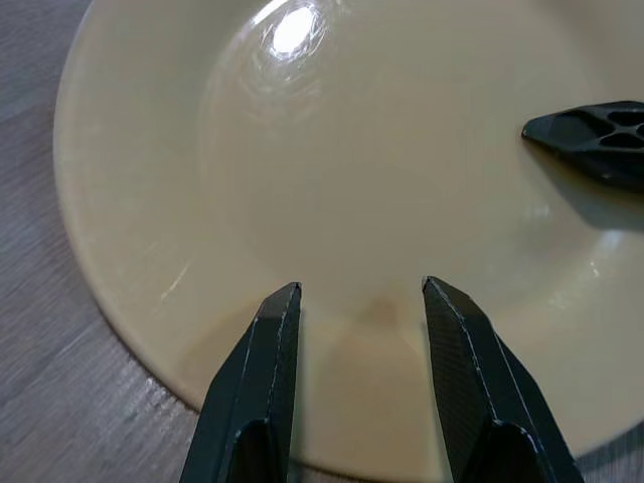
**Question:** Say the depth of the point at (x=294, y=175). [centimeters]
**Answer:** 12

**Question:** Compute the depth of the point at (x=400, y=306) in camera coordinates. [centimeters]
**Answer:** 12

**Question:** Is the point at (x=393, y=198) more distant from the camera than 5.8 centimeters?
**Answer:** Yes.

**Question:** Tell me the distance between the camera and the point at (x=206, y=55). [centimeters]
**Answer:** 13

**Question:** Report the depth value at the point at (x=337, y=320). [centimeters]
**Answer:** 11

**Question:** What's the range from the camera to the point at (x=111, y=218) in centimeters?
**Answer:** 11

